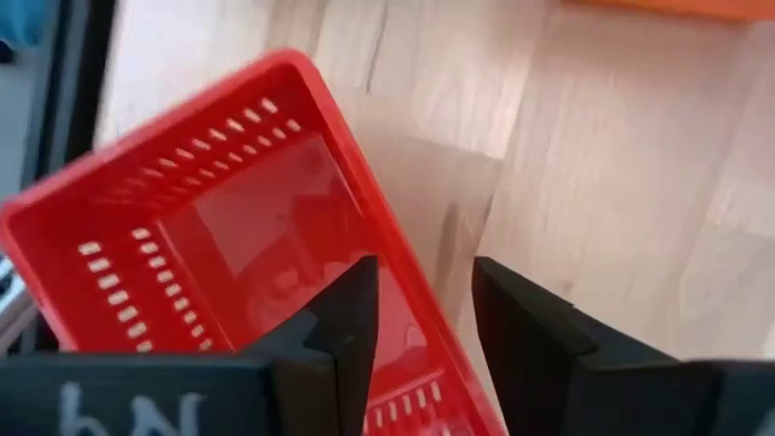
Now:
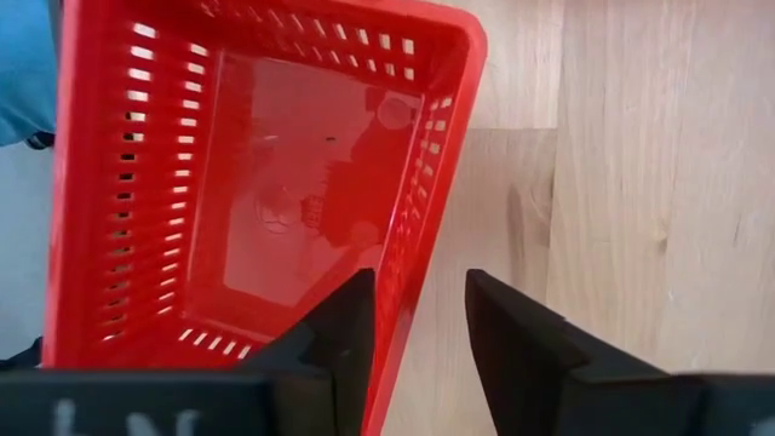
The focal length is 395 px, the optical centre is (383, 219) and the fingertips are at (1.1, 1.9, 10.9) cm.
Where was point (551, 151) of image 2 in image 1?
[493, 180]
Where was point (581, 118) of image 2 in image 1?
[526, 158]
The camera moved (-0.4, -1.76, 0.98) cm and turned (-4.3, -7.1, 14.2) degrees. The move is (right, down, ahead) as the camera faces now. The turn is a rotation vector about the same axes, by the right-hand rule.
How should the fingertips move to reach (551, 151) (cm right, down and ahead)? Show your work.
In image 1: (493, 180)
Lens distortion: small
With the camera's turn undone = (493, 180) rotated by (4.3, 7.1, -14.2) degrees = (532, 114)
Parallax in y = 114 - 151 = -37 px
Pixels from centre = 114 - 219 = -105 px
Depth = (focal length * move down - pixels from centre * move ahead) / parallax = (395 * (-1.76) - (-105) * 0.98) / (-37) = (-695.2 - (-102.9)) / (-37) = -592.3 / (-37) = 16.0 cm
Right of the camera = (x - centre x) * depth / focal length = (551 - 383) * 16.0 / 395 = 6.8 cm
Down from the camera = (y - centre y) * depth / focal length = (151 - 219) * 16.0 / 395 = -2.8 cm
Offset = (right, down, depth) - fingertips = (6.8, -2.8, 16.0) - (1.1, 1.9, 10.9) = (5.7, -4.7, 5.1) cm
Between the fingers? no
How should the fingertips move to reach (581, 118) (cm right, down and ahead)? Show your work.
In image 1: (526, 158)
Lens distortion: small
With the camera's turn undone = (526, 158) rotated by (4.3, 7.1, -14.2) degrees = (562, 81)
Parallax in y = 81 - 118 = -37 px
Pixels from centre = 81 - 219 = -138 px
Depth = (focal length * move down - pixels from centre * move ahead) / parallax = (395 * (-1.76) - (-138) * 0.98) / (-37) = (-695.2 - (-135.24)) / (-37) = -559.96 / (-37) = 15.1 cm
Right of the camera = (x - centre x) * depth / focal length = (581 - 383) * 15.1 / 395 = 7.6 cm
Down from the camera = (y - centre y) * depth / focal length = (118 - 219) * 15.1 / 395 = -3.9 cm
Offset = (right, down, depth) - fingertips = (7.6, -3.9, 15.1) - (1.1, 1.9, 10.9) = (6.5, -5.8, 4.2) cm
Between the fingers? no
